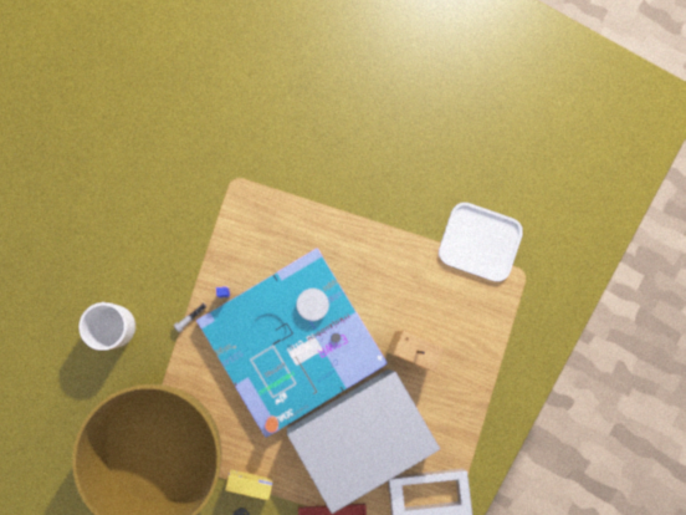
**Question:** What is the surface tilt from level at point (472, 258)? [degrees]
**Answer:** 0

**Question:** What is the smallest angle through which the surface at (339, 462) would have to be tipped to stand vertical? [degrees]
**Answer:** 90

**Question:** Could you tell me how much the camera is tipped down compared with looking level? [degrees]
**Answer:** 83

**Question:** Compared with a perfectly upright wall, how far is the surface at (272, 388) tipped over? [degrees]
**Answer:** 90

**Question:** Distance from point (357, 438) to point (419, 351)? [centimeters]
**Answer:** 14.6

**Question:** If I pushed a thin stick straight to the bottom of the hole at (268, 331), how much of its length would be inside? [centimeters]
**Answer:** 0.5

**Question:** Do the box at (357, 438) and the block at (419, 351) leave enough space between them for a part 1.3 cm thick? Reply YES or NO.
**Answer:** YES

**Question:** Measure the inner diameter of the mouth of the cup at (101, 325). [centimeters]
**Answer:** 5.9

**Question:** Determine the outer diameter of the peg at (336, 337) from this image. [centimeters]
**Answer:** 1.5

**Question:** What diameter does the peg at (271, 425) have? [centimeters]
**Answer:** 1.8

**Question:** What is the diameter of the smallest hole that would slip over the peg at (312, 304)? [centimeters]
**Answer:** 4.5

